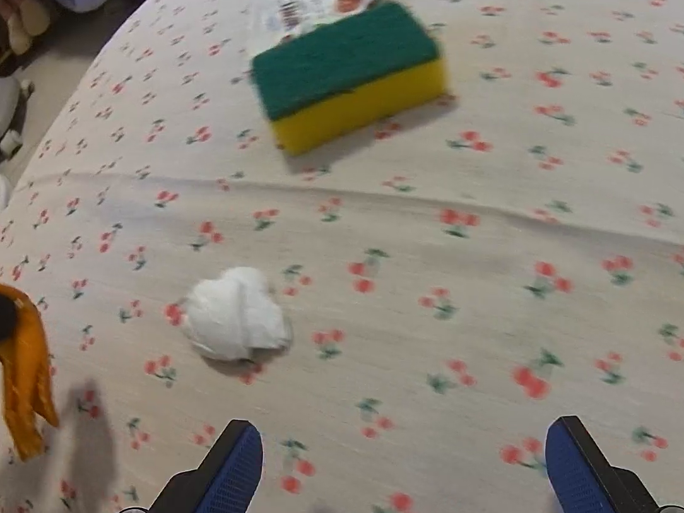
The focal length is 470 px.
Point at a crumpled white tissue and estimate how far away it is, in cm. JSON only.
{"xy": [236, 322], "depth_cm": 16.2}
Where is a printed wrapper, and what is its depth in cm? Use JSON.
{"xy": [330, 4], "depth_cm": 25.5}
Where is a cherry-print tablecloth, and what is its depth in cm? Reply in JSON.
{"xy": [596, 224], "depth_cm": 17.9}
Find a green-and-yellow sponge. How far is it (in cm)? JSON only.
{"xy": [349, 76], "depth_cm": 19.1}
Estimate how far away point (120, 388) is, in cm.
17.7
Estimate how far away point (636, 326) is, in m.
0.16
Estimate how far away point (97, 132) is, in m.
0.26
